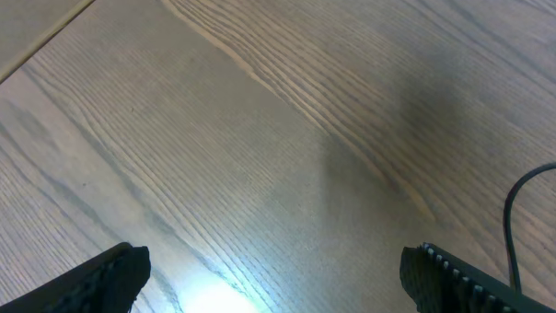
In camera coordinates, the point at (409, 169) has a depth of thirty-two centimetres.
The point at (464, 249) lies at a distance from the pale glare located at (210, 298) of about twenty-six centimetres.
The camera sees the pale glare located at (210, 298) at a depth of thirty centimetres.
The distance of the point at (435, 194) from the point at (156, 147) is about thirty-one centimetres.
